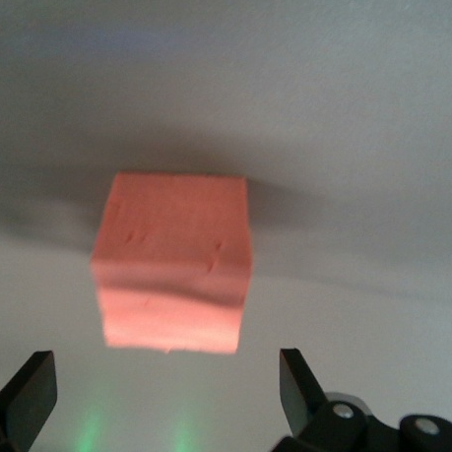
Calculate the tool-frame translation, excluding approach, that aligns the gripper with the orange block at pixel <172, 259>. [mm] Reply in plain English.
=> 3 mm right and 45 mm up in the end effector's frame.
